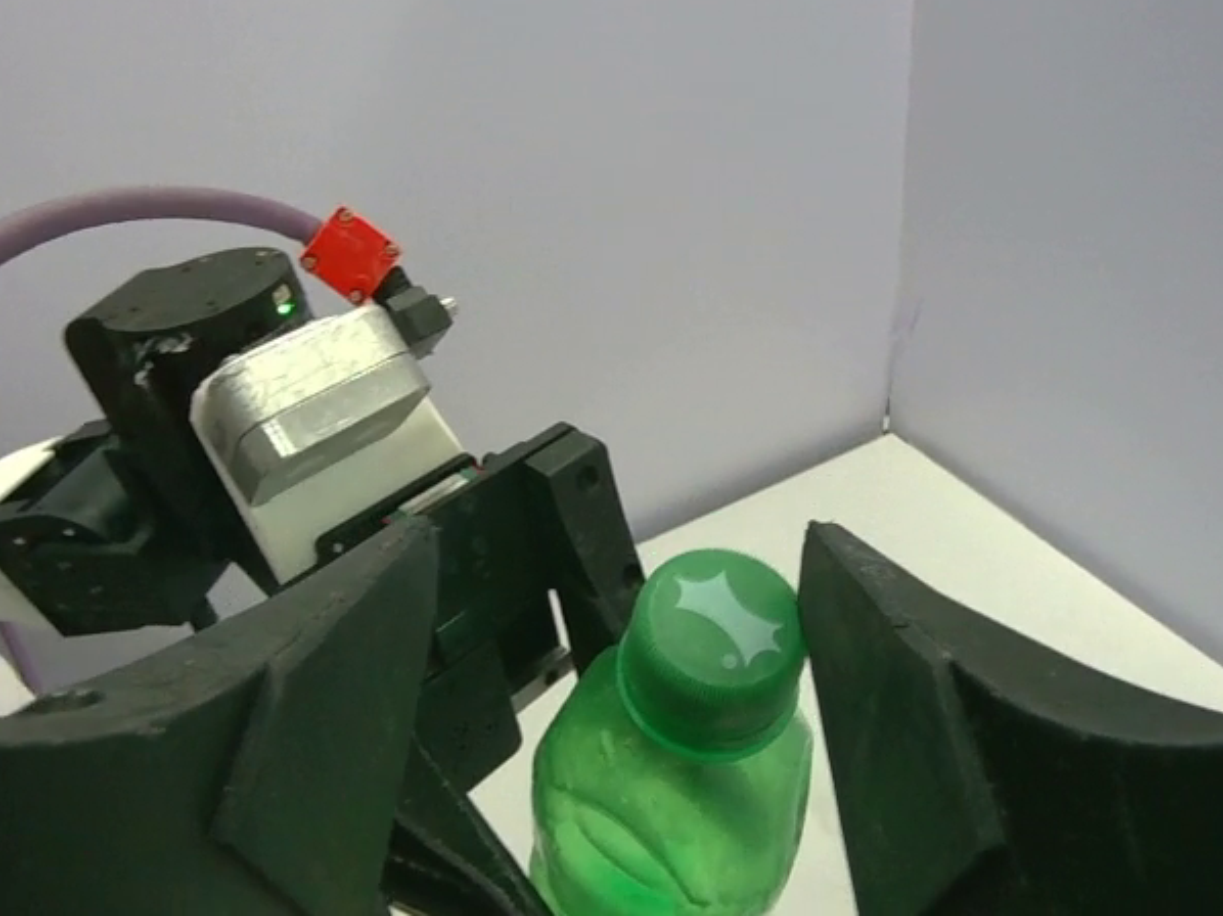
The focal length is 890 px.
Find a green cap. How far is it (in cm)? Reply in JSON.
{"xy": [708, 655], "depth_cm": 13.8}
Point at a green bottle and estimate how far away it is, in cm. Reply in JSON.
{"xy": [680, 747], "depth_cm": 14.9}
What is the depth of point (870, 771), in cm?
10.6
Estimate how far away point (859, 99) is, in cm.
84.0
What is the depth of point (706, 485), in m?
0.99
